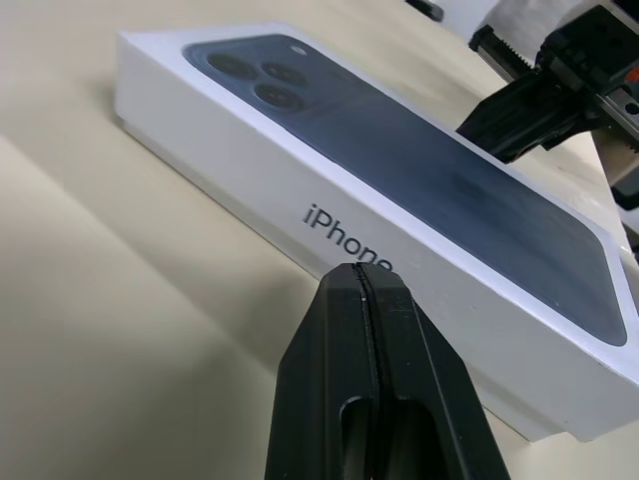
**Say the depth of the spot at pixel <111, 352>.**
8.7 cm

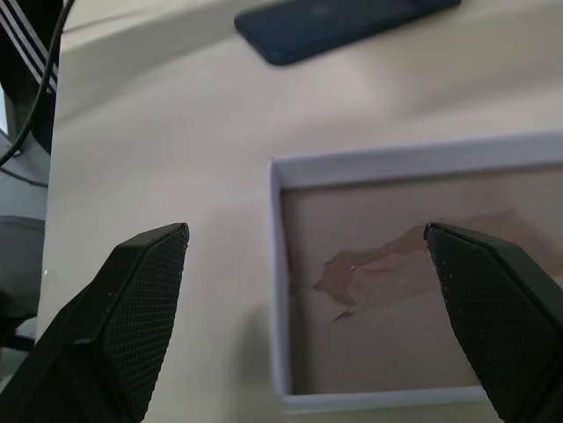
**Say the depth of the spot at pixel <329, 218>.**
14.5 cm

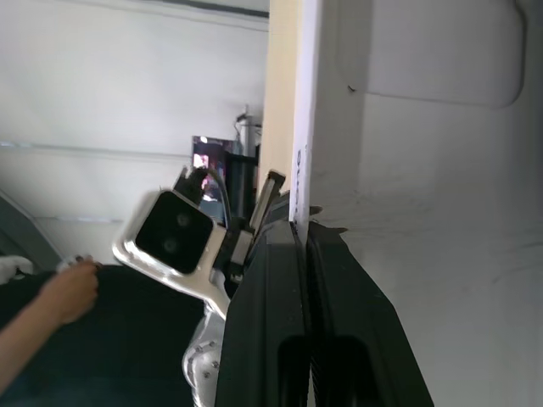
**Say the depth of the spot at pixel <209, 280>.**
19.3 cm

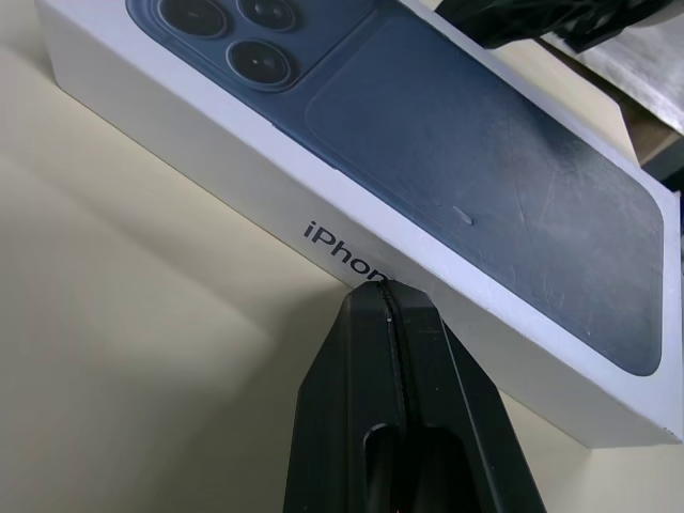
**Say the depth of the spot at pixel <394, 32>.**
12.1 cm

